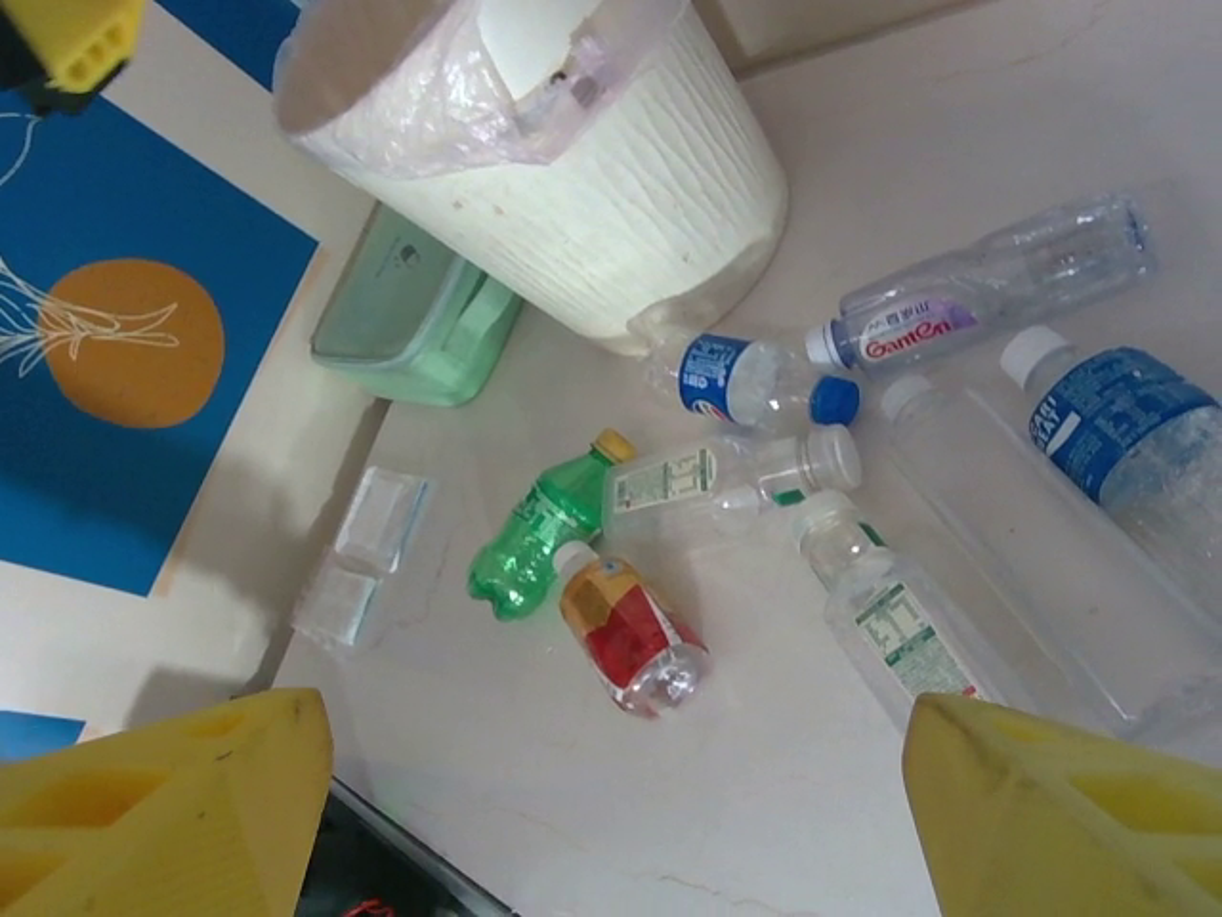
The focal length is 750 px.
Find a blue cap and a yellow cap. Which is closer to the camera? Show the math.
Blue cap: at (837, 396), depth ≈ 45.3 cm
Yellow cap: at (608, 444), depth ≈ 54.4 cm
Compare the depths: 45.3 < 54.4
Closer to the camera: blue cap
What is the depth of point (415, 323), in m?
0.698
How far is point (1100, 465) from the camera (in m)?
0.331
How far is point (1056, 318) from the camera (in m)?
0.411
